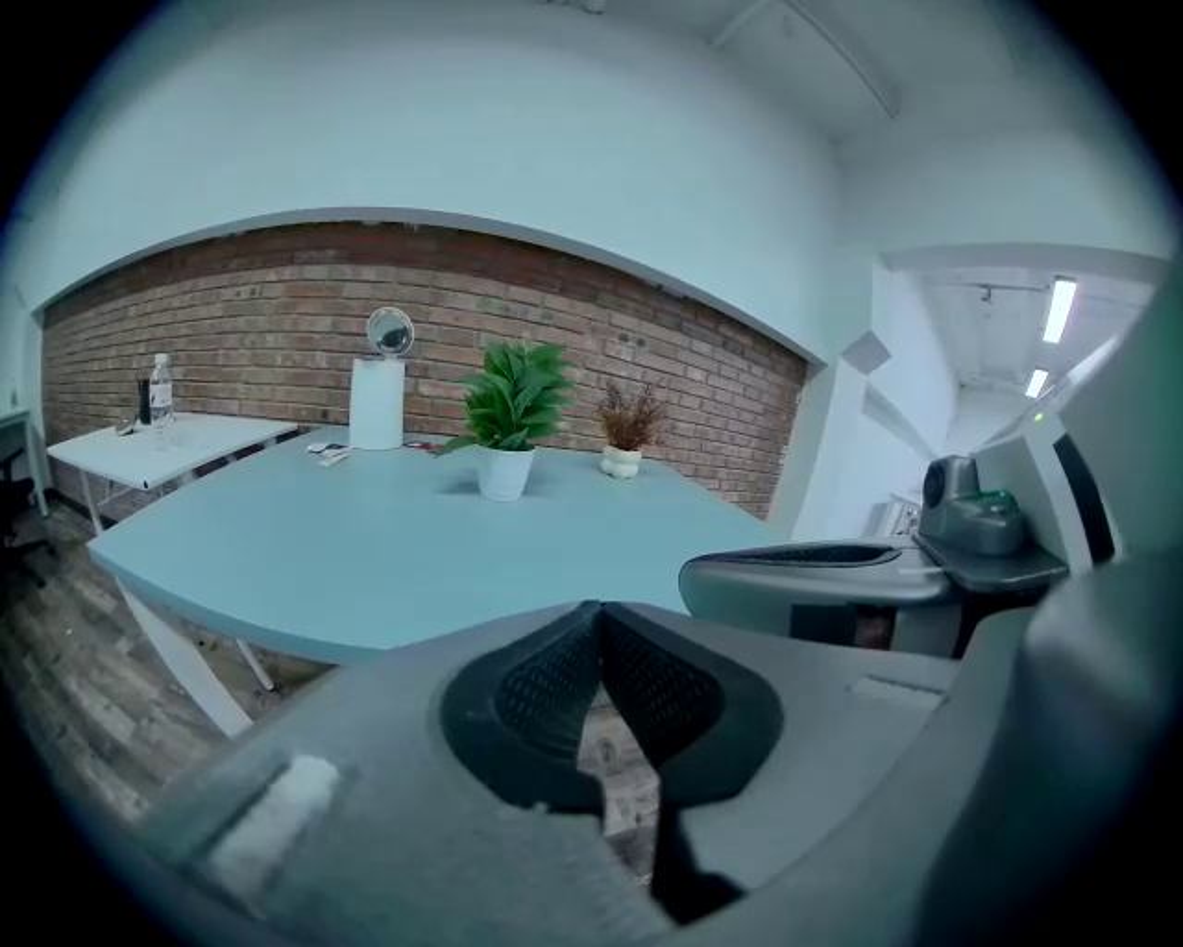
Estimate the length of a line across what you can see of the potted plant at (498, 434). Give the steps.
Real size ≈ 25.3 cm
Edges: (480, 487), (530, 344)
Size in the image = sqrt((530 - 480)^2 + (487 - 344)^2) = 151 px
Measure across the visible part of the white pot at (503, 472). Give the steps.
Real size ≈ 8.0 cm
Edges: (480, 473), (528, 475)
Size in the image = sqrt((528 - 480)^2 + (475 - 473)^2) = 48 px
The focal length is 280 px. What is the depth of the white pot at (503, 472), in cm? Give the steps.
Depth = focal length * real size / size in the image = 280 * 8.0 / 48 = 46.7 cm
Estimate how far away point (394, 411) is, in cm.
59.0
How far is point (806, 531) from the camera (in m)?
1.345
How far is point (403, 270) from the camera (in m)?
0.642
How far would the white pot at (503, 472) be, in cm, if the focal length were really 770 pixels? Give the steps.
Depth = focal length * real size / size in the image = 770 * 8.0 / 48 = 128.3 cm
